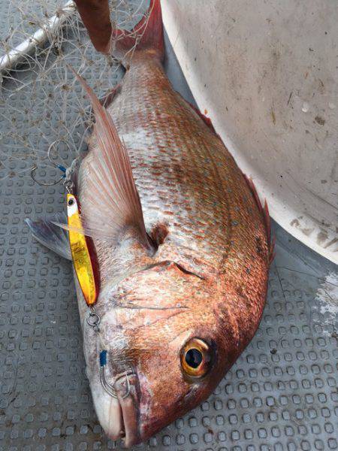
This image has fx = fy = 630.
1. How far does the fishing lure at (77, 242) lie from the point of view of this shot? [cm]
51.8 cm
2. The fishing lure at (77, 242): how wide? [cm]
1.7 cm
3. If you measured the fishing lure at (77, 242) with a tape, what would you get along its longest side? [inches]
6.1 in
